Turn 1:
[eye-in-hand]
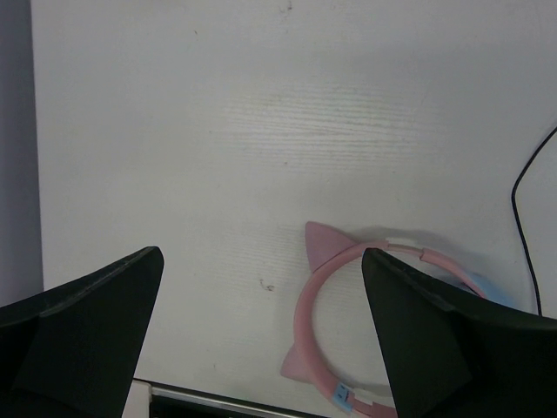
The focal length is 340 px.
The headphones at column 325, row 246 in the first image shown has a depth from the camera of 13.3 inches.
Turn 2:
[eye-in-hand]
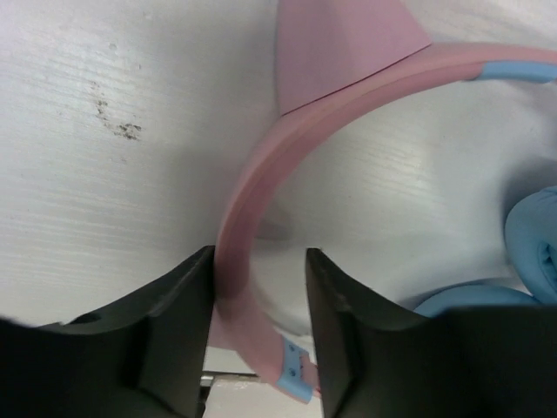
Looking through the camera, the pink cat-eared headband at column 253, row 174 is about 4.5 inches away.
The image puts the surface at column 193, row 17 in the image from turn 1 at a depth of 13.2 inches.
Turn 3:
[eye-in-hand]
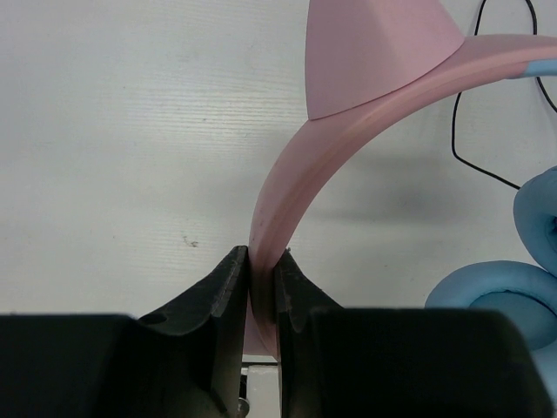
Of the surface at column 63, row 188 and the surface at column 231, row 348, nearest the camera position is the surface at column 231, row 348.
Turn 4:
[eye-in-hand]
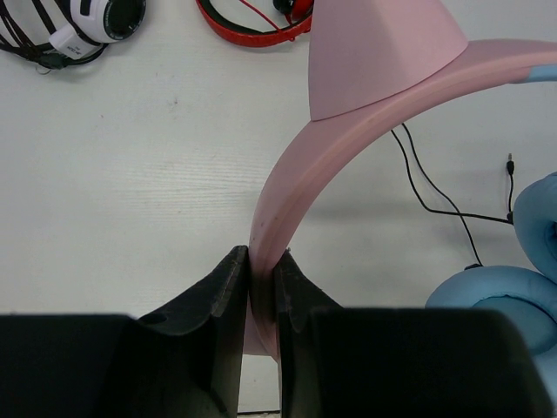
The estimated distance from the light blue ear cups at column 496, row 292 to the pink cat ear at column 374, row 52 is 6.0 inches.
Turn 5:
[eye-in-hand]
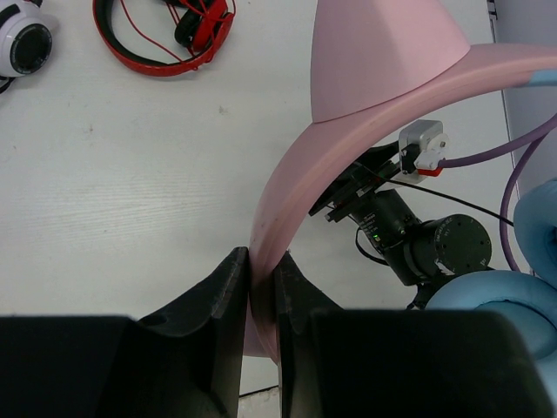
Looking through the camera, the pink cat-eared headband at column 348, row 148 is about 3.8 inches away.
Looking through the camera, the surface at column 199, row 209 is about 20.3 inches away.
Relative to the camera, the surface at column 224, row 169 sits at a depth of 21.0 inches.
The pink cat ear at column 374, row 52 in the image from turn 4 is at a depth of 3.7 inches.
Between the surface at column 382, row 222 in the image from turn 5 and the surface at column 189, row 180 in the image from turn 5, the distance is 11.5 inches.
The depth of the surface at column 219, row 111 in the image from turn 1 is 13.5 inches.
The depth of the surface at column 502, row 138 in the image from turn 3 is 14.4 inches.
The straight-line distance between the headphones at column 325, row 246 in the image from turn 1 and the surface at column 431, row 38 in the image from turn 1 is 8.3 inches.
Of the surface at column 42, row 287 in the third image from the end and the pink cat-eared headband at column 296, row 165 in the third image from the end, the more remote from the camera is the surface at column 42, row 287 in the third image from the end.
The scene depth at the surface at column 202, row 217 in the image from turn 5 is 20.3 inches.
